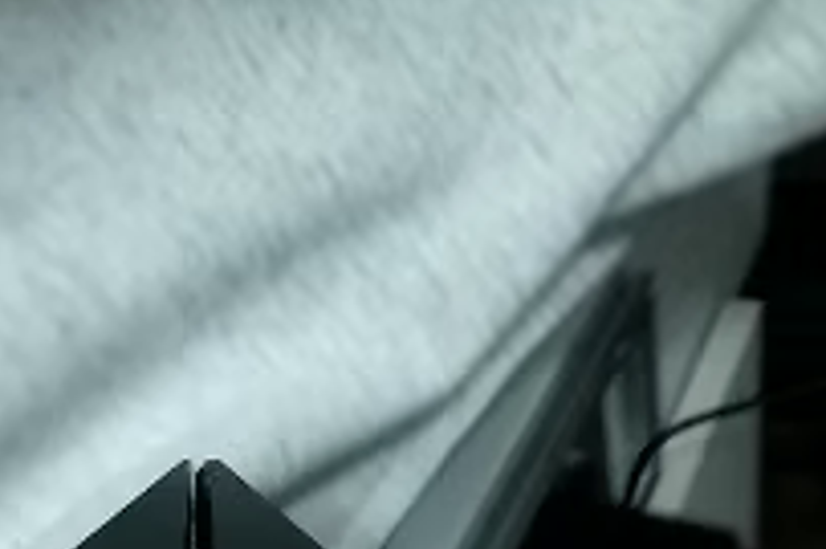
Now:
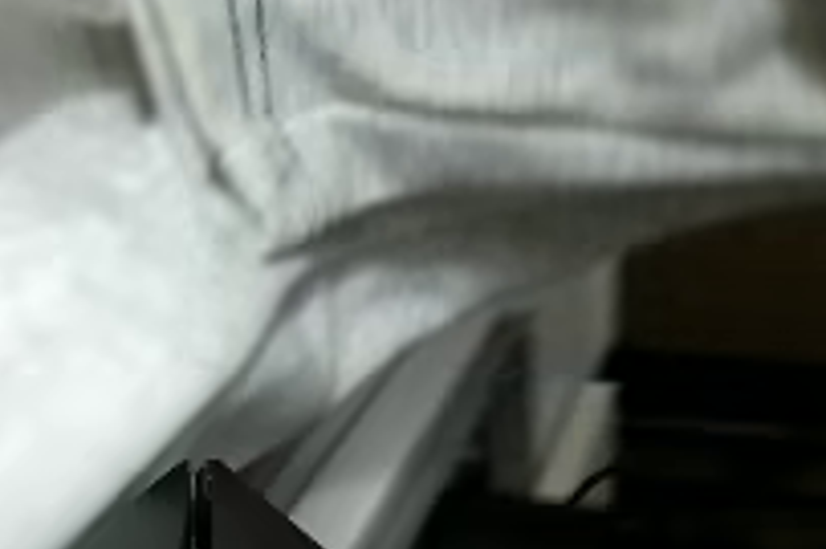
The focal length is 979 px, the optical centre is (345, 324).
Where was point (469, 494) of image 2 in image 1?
[554, 529]
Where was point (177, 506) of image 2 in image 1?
on the gripper
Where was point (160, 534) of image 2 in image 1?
on the gripper
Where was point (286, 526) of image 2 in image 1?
on the gripper
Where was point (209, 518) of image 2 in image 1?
on the gripper
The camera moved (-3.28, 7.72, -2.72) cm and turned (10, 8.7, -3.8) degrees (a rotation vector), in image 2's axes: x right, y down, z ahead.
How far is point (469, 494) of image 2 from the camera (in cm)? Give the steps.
Same point in image 1: (554, 529)
Lens distortion: small
With the camera's turn undone = (554, 529) rotated by (-10, -8.7, 3.8) degrees = (389, 719)
Parallax in y = 719 − 494 = 225 px
Pixels from centre = 719 − 324 = 395 px
Depth = (focal length × move down − pixels from centre × move ahead) ÷ parallax = (979 × 7.72 − 395 × (-2.72)) ÷ 225 = (7557.88 − (-1074.4)) ÷ 225 = 8632.28 ÷ 225 = 38.4 cm
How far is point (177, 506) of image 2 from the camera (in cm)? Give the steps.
Same point in image 1: it moves with the camera, so can't triangulate
Depth by eye ≈ 13.9 cm
